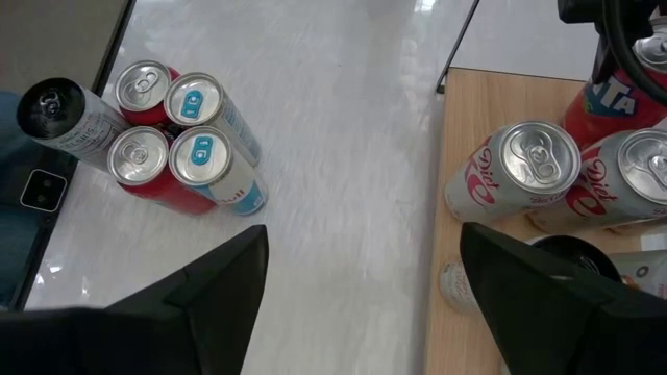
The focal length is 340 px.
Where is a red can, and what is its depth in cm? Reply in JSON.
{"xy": [140, 171], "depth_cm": 28.6}
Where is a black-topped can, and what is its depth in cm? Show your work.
Location: (66, 118)
Opposite edges: (56, 148), (87, 90)
Span in pixels = √((87 - 56)² + (148 - 90)²) = 66 px
Actual span ≈ 5.3 cm
Depth = focal length · actual span / span in pixels = 340 · 5.3 / 66 = 27.3 cm
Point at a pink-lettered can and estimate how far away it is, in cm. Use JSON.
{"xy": [617, 194], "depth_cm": 23.0}
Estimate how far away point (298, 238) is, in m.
0.389
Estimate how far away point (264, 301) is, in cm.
37.2
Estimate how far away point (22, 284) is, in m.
0.382
